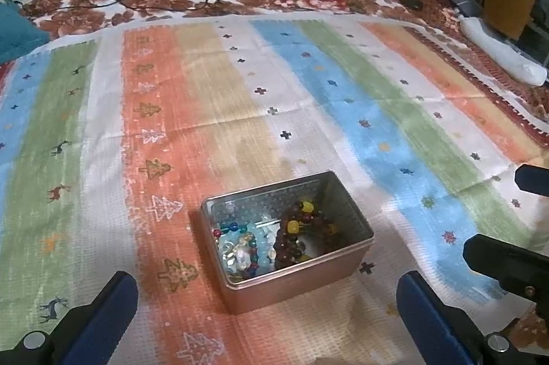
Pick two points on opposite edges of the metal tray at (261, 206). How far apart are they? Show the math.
Real size: about 10.9 cm
Opposite edges: (272, 184), (306, 291)
Apparent size = sqrt((306 - 272)^2 + (291 - 184)^2) = 112 px
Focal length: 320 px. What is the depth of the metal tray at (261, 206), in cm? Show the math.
Depth = focal length * real size / apparent size = 320 * 10.9 / 112 = 31.1 cm
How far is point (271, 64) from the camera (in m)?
0.588
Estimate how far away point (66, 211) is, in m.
0.328
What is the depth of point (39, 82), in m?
0.505
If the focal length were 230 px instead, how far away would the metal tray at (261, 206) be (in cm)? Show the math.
Depth = focal length * real size / apparent size = 230 * 10.9 / 112 = 22.4 cm
